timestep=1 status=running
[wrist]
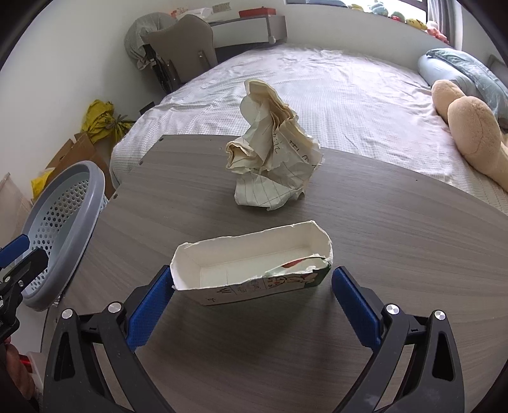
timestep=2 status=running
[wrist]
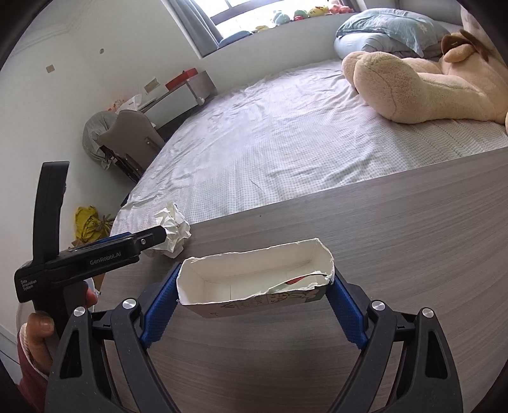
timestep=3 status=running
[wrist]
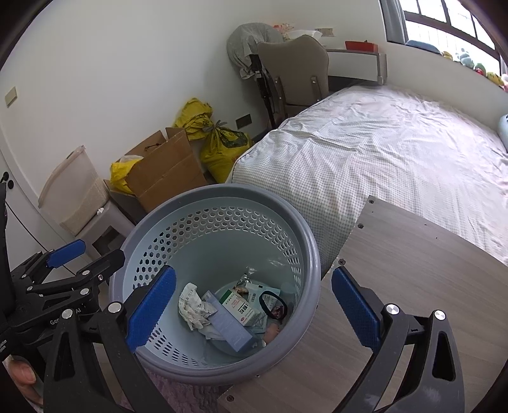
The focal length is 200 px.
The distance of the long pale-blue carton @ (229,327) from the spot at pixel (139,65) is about 133.9 cm.
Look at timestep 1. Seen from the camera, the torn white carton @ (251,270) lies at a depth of 10.7 cm.
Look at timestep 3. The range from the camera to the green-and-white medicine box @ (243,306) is 34.2 cm.
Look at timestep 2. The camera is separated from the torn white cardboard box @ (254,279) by 10.5 cm.
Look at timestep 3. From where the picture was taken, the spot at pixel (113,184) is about 72.9 cm away.
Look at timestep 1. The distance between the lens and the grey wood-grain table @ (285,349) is 9.6 cm.
